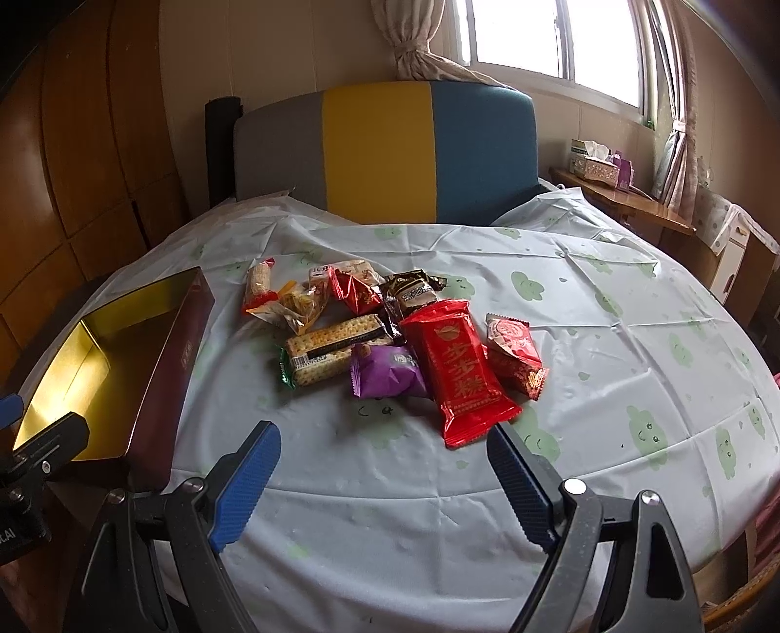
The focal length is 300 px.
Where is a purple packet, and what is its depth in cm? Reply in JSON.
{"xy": [385, 372], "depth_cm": 21.3}
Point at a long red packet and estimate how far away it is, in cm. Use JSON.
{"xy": [458, 375], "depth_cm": 21.6}
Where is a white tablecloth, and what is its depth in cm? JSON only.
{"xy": [610, 341], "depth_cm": 26.2}
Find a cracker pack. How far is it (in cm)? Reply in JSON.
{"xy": [332, 350], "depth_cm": 24.9}
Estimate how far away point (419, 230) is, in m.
0.48
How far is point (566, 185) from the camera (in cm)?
89.3
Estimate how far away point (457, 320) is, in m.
0.23
